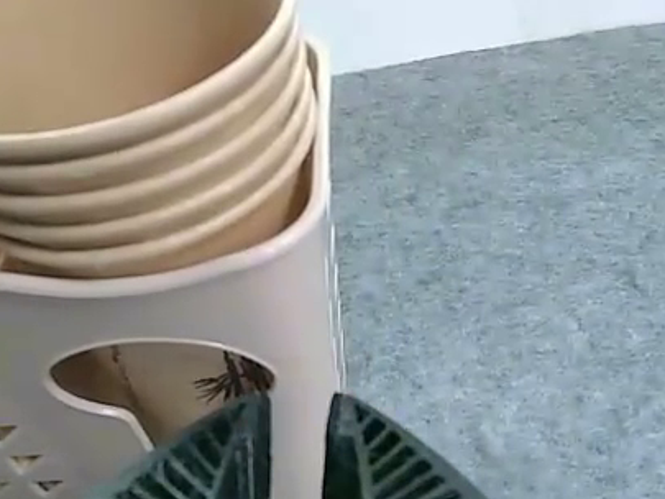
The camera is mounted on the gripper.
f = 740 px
The depth of the point at (491, 411) is 28.8 cm.
The distance from the camera to the point at (91, 87) comes out to 17.5 cm.
Taking depth into account, the point at (22, 247) and the point at (591, 401) are 22.8 cm apart.
The photo places the point at (412, 238) at a depth of 36.8 cm.
The distance from the camera to the point at (582, 460) is 26.9 cm.
Relative to the camera, the point at (22, 247) sits at a depth of 13.3 cm.
